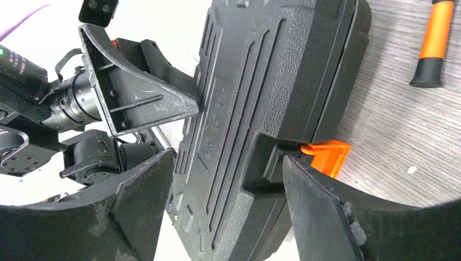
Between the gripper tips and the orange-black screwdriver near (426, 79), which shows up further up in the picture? In the picture, the orange-black screwdriver near (426, 79) appears further up.
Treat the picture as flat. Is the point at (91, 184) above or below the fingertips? The point at (91, 184) appears below the fingertips in the picture.
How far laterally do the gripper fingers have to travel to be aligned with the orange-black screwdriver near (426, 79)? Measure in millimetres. Best guess: 120 millimetres right.
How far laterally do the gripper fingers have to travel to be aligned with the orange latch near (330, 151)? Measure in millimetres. Best guess: 72 millimetres right.
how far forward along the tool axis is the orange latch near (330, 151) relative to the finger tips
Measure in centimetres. The orange latch near (330, 151) is 1 centimetre ahead.
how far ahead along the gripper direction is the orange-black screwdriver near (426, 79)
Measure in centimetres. About 3 centimetres along the axis.
